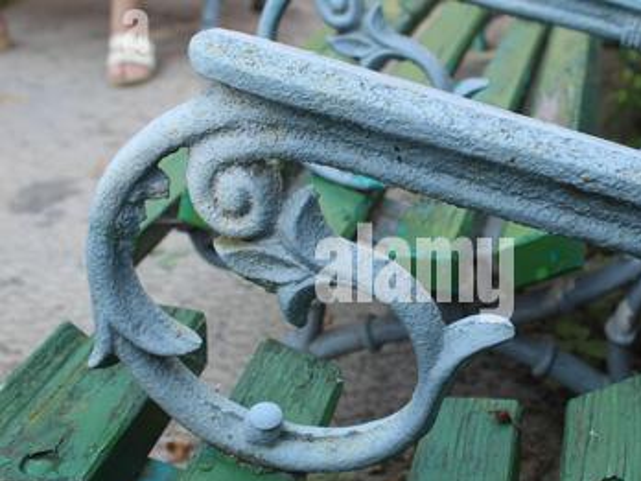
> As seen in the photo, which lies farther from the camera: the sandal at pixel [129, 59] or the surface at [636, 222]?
The sandal at pixel [129, 59]
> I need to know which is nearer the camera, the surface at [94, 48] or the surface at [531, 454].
The surface at [531, 454]
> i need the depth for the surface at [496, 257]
7.8 ft
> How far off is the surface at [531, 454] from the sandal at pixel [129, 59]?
6.0 ft
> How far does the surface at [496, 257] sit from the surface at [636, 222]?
1.9 ft
